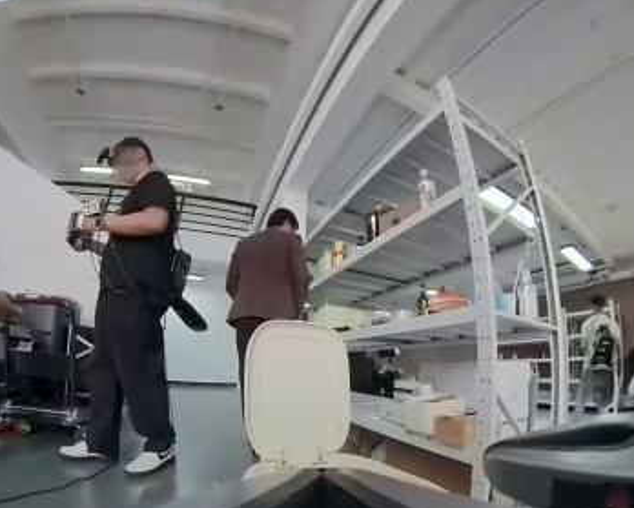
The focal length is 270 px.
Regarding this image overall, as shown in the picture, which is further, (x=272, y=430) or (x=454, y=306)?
(x=454, y=306)

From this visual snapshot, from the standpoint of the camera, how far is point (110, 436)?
0.943 meters

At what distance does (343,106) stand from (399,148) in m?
0.847

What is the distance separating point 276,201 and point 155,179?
6.078 ft

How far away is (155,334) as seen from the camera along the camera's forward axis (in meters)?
1.159

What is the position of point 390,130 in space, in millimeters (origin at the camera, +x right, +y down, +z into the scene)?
(605, -1059, 2305)

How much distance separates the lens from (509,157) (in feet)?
3.947

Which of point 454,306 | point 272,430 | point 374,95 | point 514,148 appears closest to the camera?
point 272,430

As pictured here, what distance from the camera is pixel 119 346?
104.5cm

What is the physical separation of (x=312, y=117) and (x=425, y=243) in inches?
62.14

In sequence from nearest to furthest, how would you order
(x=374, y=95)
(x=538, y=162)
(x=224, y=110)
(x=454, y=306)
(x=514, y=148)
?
(x=454, y=306)
(x=514, y=148)
(x=374, y=95)
(x=538, y=162)
(x=224, y=110)

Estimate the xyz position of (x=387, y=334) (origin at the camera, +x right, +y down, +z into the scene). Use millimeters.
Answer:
(294, 324, 1084)

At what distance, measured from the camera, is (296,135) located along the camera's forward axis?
250.1 cm

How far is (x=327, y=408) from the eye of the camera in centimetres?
41.2

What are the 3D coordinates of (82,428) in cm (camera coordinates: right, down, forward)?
(-138.5, 91.3, 107.9)

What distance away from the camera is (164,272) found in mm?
1250

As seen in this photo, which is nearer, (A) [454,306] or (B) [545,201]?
(A) [454,306]

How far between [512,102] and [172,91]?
17.092ft

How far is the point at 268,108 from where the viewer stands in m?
5.072

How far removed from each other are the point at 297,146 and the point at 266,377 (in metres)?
2.496

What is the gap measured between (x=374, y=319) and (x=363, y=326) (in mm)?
75

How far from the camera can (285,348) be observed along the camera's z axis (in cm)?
43.6

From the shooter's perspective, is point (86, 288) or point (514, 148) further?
point (86, 288)
